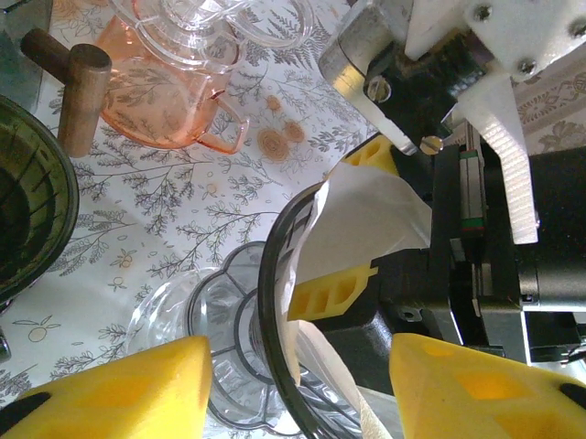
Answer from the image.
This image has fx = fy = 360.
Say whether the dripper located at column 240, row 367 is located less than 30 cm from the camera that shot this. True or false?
True.
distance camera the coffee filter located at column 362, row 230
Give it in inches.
Around 6 in.
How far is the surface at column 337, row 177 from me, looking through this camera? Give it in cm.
Around 14 cm.
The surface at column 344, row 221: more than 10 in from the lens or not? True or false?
False.
